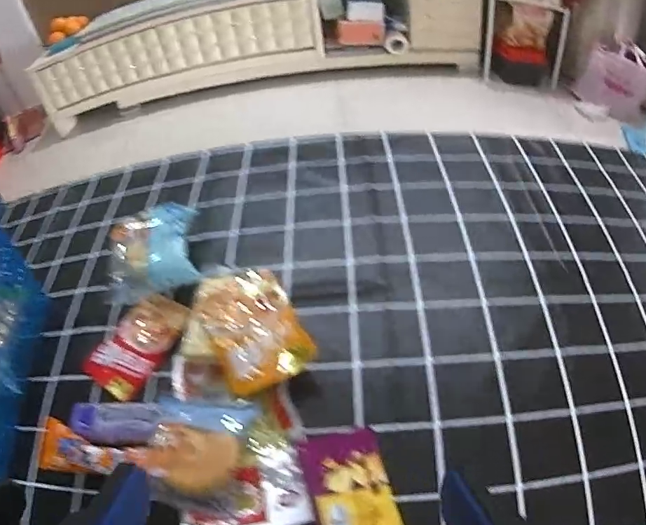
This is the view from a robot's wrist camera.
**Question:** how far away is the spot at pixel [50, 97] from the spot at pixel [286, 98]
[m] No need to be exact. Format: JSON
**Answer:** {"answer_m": 1.01}

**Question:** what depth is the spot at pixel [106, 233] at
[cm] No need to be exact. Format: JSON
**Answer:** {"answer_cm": 42}

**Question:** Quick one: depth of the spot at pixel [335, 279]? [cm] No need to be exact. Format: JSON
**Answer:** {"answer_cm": 35}

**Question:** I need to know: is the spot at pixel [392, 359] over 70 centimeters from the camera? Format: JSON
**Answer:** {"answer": false}

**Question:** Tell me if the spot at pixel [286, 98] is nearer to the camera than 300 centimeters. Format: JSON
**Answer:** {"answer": true}

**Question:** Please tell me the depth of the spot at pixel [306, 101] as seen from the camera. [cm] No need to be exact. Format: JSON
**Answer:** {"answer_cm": 144}

